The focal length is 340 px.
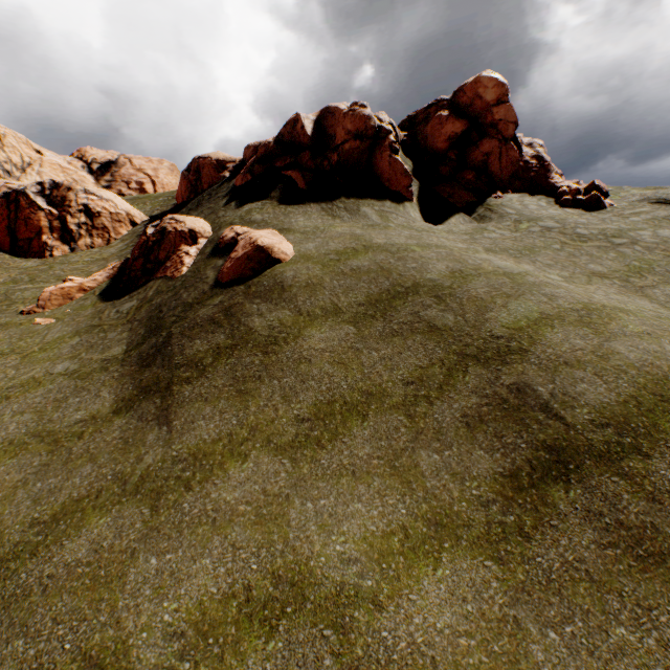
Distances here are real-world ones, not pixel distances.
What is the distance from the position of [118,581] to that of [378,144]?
22.1m

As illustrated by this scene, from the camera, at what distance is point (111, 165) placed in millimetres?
56031

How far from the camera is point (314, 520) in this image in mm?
6656

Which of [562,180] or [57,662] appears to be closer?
[57,662]

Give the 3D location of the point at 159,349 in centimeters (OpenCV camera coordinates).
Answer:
(-595, 48, 1137)

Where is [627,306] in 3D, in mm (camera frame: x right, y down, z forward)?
(10079, -992, 11539)

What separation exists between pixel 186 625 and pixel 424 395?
6.65 meters

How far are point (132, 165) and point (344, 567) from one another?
228ft

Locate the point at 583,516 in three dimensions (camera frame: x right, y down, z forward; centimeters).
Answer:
(464, 339, 625)

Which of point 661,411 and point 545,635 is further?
point 661,411

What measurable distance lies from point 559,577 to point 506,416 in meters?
3.18

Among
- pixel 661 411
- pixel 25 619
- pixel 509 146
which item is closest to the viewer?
pixel 25 619

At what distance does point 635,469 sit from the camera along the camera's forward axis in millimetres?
6613

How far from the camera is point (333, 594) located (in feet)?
18.4

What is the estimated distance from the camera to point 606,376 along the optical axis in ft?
26.9

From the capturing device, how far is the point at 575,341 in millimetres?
9125

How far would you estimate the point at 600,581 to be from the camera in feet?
18.2

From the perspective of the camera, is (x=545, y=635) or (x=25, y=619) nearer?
(x=545, y=635)

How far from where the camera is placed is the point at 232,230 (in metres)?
16.0

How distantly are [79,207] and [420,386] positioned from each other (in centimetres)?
3047

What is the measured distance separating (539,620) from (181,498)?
682 cm

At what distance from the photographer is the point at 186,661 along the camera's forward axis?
510 centimetres

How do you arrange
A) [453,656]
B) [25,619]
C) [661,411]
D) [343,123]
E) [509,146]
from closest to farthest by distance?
[453,656], [25,619], [661,411], [343,123], [509,146]
